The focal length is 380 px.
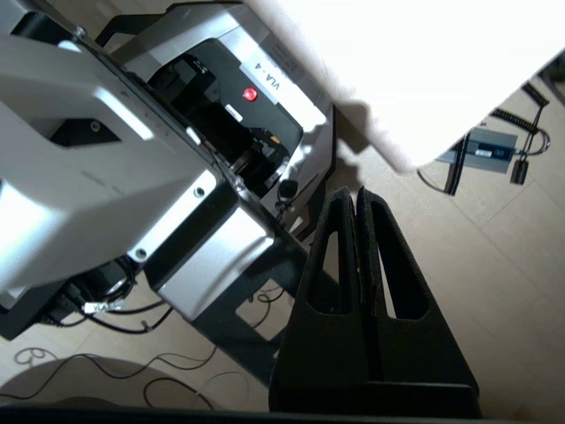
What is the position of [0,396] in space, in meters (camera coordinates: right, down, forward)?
(-0.988, 0.653, 1.446)

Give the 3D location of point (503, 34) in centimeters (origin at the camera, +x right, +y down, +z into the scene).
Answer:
(14.2, -11.4, 23.1)

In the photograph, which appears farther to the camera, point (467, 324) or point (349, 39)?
point (467, 324)

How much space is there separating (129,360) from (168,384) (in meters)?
0.150

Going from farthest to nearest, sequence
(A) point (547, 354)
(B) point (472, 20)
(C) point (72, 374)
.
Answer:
(C) point (72, 374), (A) point (547, 354), (B) point (472, 20)

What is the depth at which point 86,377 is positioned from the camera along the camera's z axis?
135.9cm

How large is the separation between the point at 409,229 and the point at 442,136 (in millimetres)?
817

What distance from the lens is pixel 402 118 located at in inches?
10.08

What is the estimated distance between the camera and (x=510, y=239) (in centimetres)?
102.5

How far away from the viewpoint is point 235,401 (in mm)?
1282

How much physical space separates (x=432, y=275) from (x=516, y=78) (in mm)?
847

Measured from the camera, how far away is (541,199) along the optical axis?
39.31 inches

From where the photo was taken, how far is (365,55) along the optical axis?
25.1 cm

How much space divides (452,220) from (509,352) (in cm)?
40.1

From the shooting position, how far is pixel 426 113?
251 mm

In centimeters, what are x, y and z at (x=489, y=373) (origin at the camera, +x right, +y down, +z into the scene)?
(59.4, 46.3, 103.1)

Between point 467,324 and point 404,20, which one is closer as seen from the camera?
point 404,20

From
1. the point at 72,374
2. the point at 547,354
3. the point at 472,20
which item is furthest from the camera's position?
the point at 72,374

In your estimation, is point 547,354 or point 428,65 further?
point 547,354

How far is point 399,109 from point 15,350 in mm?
1595

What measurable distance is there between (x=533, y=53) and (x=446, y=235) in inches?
34.20

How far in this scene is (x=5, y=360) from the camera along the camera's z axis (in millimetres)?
1409

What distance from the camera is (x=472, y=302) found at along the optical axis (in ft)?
3.258
